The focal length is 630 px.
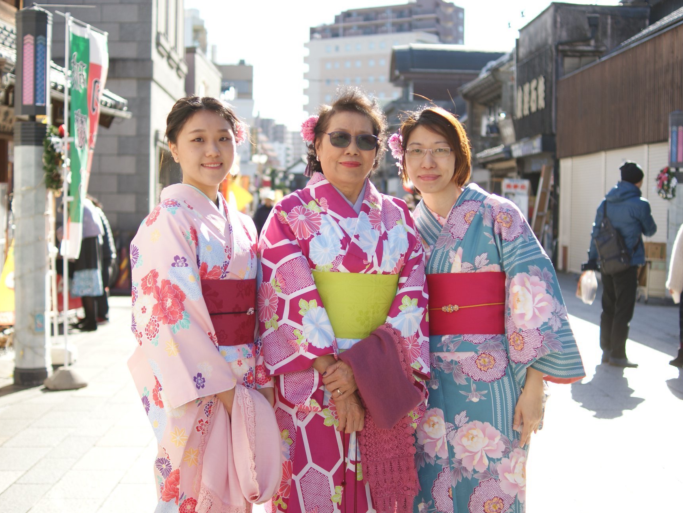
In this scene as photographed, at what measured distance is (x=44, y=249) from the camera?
227 inches

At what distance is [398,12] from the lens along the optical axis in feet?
246

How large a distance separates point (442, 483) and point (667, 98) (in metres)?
11.4

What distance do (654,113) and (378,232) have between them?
11520 mm

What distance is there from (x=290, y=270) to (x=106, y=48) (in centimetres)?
490

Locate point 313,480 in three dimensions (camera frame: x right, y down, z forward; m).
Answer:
(-0.11, 0.86, 2.44)

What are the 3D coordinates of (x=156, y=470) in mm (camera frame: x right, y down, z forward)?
(-696, 803, 2383)

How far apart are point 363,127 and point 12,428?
3590 millimetres

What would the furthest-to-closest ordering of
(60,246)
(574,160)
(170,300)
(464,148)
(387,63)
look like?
(387,63) > (574,160) > (60,246) > (464,148) > (170,300)

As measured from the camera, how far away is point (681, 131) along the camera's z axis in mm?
10714

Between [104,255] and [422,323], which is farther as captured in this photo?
[104,255]

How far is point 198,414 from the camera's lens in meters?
2.37

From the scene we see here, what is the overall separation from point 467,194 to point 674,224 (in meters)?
9.86

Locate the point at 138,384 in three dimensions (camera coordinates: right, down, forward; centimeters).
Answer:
(-81, 51, 253)

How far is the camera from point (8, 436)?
14.4 feet

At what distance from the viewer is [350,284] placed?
246 centimetres

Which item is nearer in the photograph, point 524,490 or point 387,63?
point 524,490

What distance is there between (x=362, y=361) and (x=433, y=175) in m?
0.87

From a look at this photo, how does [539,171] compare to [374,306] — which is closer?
[374,306]

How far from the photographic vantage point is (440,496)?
8.33 feet

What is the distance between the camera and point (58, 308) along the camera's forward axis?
8281 millimetres

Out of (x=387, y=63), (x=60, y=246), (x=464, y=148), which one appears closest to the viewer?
(x=464, y=148)

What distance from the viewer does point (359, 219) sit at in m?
2.54
